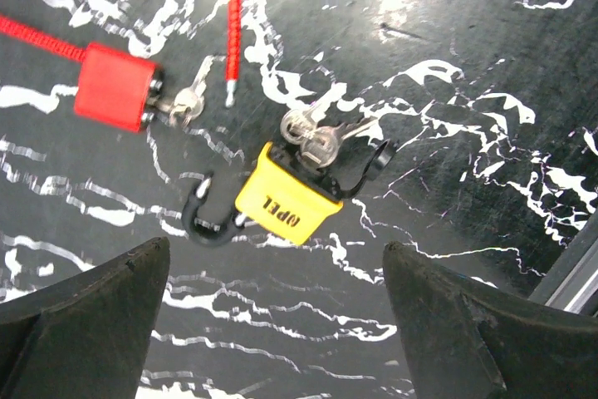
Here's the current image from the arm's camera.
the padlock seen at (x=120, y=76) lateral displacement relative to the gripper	left 7.1 cm
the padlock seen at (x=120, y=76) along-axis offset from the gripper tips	6.7 cm
